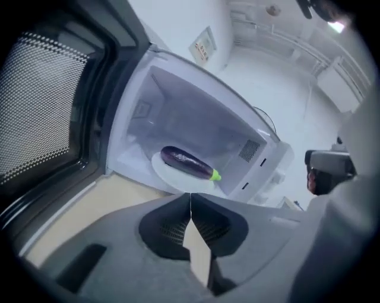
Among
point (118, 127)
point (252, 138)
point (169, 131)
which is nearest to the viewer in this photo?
point (118, 127)

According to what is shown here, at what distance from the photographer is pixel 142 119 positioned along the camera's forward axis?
0.893 feet

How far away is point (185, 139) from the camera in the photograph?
0.42 metres

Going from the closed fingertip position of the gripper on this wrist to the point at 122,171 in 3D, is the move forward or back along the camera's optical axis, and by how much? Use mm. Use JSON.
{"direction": "forward", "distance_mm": 44}

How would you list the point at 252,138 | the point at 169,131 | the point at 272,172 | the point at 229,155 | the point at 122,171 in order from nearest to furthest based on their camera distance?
the point at 122,171, the point at 272,172, the point at 252,138, the point at 229,155, the point at 169,131

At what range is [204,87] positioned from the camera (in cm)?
12.1

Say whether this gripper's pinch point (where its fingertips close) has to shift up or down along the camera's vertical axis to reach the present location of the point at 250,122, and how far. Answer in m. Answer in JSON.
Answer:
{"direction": "up", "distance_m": 0.107}

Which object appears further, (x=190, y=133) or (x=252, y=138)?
(x=190, y=133)

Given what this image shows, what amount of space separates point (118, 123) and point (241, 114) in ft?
0.70

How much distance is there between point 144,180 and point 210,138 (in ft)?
1.13

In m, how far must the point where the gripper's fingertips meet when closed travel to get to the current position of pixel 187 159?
0.09

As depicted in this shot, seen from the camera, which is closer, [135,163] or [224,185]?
[135,163]

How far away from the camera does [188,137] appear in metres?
0.42

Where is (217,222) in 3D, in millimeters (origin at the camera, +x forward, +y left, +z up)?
(63, -24, -63)

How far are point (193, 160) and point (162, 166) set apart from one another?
0.07m

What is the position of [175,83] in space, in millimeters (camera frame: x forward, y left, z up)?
(138, 25, 120)

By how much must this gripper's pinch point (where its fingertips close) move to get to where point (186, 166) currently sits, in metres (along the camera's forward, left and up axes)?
(0.078, 0.015, 0.018)

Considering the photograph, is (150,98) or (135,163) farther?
(150,98)

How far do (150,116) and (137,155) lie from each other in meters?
0.19

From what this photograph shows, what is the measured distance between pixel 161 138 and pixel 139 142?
12.7 centimetres

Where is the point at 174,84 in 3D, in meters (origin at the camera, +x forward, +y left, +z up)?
(0.147, 0.030, 0.125)

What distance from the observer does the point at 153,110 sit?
1.039ft

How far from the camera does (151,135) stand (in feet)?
1.11

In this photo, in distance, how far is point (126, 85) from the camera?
0.315 feet

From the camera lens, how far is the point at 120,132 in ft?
0.43

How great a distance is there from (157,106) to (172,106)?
6.6cm

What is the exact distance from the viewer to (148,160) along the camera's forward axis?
0.647 ft
